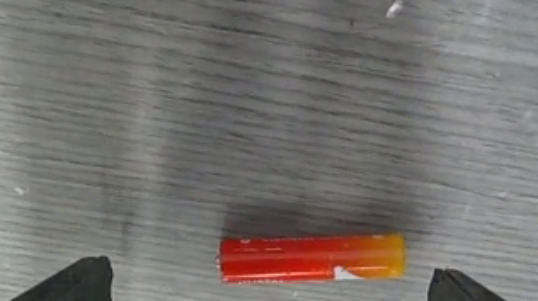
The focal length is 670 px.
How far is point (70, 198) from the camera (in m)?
0.151
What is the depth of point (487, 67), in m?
0.141
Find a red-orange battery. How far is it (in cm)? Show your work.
Pixel: (348, 255)
Edges: (218, 261), (404, 256)
Size in pixels = sqrt((404 - 218)^2 + (261 - 256)^2) = 186 px
Real size: about 4.2 cm
Distance from the camera = focal length * real size / size in pixels = 670 * 4.2 / 186 = 15.1 cm
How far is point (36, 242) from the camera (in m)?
0.157
